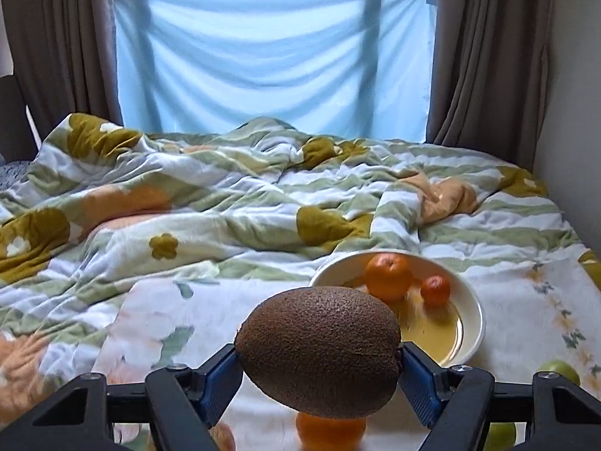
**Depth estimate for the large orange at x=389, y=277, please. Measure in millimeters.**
~434 millimeters

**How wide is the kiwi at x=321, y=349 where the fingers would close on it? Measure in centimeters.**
~5.4 centimeters

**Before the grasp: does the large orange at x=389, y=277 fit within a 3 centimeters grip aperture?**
No

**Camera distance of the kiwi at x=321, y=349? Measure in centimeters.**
~11.9 centimeters

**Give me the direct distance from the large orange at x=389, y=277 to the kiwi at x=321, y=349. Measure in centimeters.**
~32.5 centimeters

